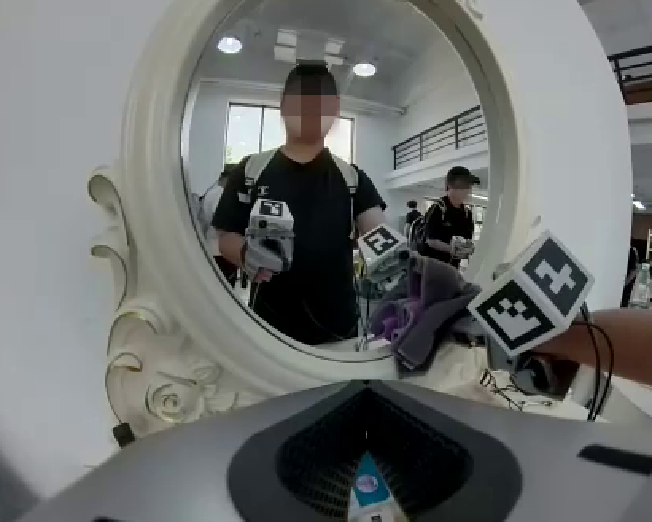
Q: If you stretched a string from point column 239, row 315 straight to point column 419, row 290, how long would it be? Answer in a sentence.
A: Measured in 3D, the distance from point column 239, row 315 to point column 419, row 290 is 223 mm.
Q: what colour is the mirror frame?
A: Cream or off-white
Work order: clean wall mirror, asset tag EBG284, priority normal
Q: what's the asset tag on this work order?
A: EBG284
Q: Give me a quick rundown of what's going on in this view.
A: An arm wearing a device with black-and-white marker cubes is holding a cloth against an ornate oval mirror. The reflection shows a person in a black t-shirt with backpack straps, another person in a cap further back, and a bright room with a railed balcony. A grey and black device fills the bottom of the frame.
Q: Need the camera-distance difference: the cloth seen at column 422, row 317 minus point column 492, row 328. Answer in a sentence.
A: Depth-wise, the cloth seen at column 422, row 317 exceeds point column 492, row 328 by 101 mm.
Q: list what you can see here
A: An ornate framed mirror, a cloth, marker cubes, an arm, black cables, a grey and black device at the bottom, and people reflected in the mirror.
Q: What's the camera depth reading for point column 419, row 290? Answer in a sentence.
A: As far as I can tell, point column 419, row 290 is 303 mm from the camera.
